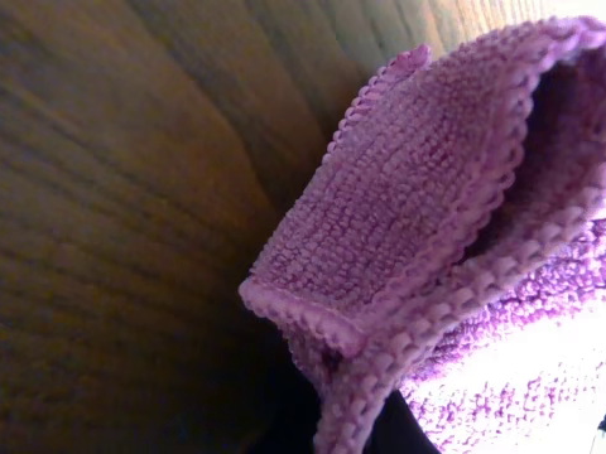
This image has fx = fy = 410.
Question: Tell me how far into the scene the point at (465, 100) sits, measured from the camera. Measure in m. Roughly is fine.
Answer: Close to 0.06m.

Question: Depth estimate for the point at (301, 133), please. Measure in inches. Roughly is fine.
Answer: The point at (301, 133) sits about 3in away.

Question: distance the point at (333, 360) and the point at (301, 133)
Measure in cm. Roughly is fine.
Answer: Best guess: 4cm.

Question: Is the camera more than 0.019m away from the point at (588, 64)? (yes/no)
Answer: Yes

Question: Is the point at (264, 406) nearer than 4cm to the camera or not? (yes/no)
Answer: No

